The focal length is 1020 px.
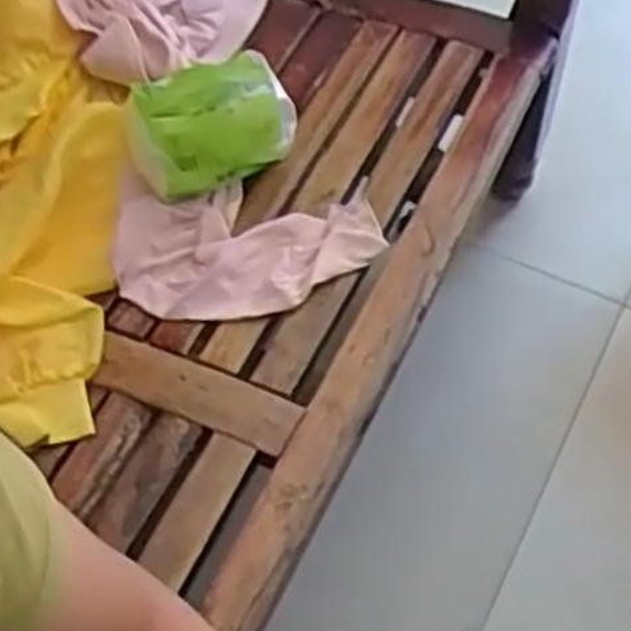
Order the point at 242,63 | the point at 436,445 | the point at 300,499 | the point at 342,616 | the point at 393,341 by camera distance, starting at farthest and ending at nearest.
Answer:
the point at 436,445 → the point at 342,616 → the point at 242,63 → the point at 393,341 → the point at 300,499

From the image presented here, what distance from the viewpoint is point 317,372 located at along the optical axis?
831mm

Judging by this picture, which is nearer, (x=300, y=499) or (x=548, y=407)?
(x=300, y=499)

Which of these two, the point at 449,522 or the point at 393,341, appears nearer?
the point at 393,341

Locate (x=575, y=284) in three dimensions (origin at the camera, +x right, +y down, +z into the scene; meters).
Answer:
(0.333, -0.041, 1.295)

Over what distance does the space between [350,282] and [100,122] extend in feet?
0.889

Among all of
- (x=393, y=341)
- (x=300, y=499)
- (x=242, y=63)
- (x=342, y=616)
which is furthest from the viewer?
(x=342, y=616)

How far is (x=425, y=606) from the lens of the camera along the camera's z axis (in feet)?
3.385

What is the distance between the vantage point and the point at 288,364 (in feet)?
2.725

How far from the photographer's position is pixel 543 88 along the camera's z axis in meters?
1.082

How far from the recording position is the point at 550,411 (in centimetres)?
116.9

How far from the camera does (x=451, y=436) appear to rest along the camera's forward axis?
1.164 metres

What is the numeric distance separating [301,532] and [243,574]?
5.3cm

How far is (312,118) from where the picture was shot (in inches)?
39.73

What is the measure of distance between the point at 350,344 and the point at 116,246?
23.6 cm

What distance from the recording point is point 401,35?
42.30 inches

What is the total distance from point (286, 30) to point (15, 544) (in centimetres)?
87.9

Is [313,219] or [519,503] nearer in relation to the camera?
[313,219]

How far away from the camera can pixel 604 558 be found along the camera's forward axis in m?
1.024

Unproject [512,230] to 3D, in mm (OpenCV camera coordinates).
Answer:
(256, -110, 1324)

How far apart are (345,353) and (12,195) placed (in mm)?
329

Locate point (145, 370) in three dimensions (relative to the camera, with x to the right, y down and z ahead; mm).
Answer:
(-138, 46, 845)

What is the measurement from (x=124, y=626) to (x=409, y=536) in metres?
0.725
